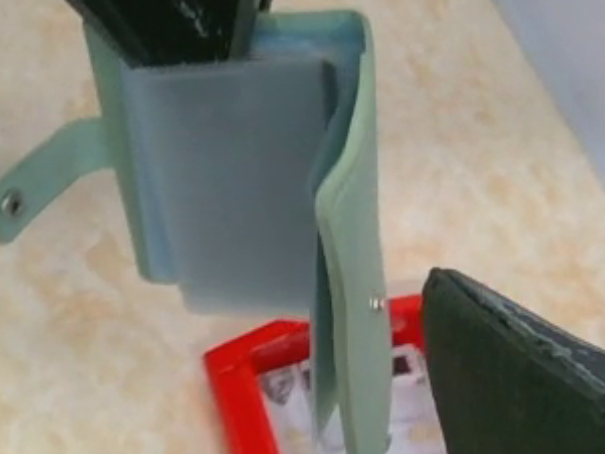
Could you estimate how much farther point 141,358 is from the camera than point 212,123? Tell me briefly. Point 141,358 is more remote from the camera than point 212,123 by 11.8 in.
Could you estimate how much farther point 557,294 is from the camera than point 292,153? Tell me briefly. Point 557,294 is more remote from the camera than point 292,153 by 18.8 in.
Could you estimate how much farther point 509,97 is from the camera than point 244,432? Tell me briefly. Point 509,97 is more remote from the camera than point 244,432 by 11.8 in.
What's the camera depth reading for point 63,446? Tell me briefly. In this image, the depth of point 63,446 is roughly 19.3 in.
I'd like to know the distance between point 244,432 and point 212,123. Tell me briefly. Point 244,432 and point 212,123 sit about 12.1 in from each other.
